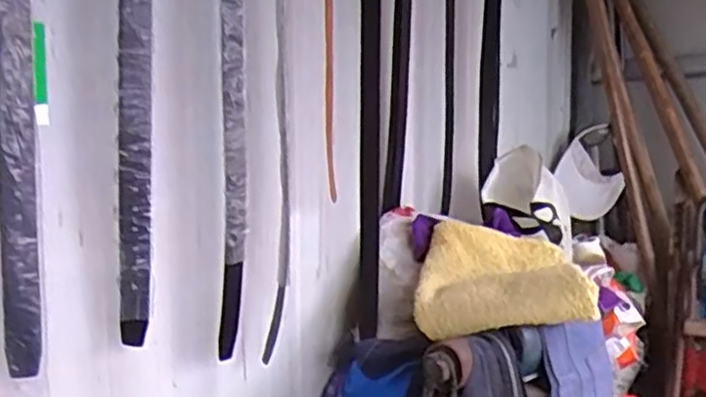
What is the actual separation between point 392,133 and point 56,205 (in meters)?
0.547

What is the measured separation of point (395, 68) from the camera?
1069mm

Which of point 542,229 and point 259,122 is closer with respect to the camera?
point 259,122

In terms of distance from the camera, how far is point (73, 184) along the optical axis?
73.5cm

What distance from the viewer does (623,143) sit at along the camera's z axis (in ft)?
5.026

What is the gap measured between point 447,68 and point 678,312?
2.268 feet

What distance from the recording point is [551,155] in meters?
1.646

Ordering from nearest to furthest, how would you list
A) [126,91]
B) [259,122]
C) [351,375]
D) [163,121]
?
[126,91], [163,121], [259,122], [351,375]

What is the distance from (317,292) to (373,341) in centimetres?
13.4

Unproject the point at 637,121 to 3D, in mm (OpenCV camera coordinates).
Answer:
(610, -165, 1513)

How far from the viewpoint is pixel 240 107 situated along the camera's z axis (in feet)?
2.646

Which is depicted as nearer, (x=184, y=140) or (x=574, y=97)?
(x=184, y=140)

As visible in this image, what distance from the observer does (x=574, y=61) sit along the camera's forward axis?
1.582 meters

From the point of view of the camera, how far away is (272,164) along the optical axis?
914 millimetres

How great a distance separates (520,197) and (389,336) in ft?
1.387

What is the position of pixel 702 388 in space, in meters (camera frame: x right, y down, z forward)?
(0.664, 0.361, 1.338)

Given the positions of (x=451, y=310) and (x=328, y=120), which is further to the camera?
(x=328, y=120)

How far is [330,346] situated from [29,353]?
0.554 m

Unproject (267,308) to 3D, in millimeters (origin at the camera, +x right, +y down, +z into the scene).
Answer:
(-113, 145, 929)

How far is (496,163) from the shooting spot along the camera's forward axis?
1.229 metres

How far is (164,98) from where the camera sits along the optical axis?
0.797 meters

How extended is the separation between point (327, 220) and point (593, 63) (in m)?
0.852

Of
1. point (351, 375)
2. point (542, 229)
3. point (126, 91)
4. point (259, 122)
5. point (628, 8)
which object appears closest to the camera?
point (126, 91)
